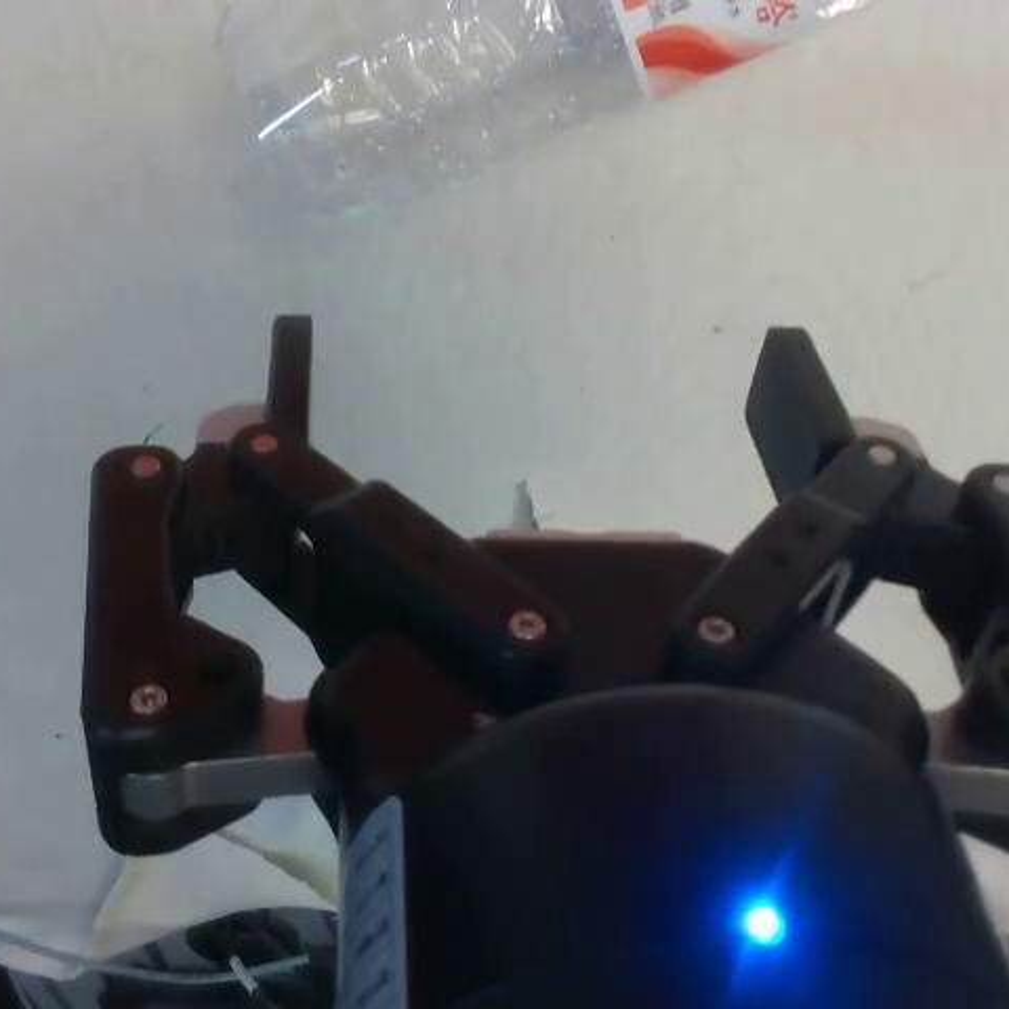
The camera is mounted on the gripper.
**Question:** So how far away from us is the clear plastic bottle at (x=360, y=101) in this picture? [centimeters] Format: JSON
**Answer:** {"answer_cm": 42}

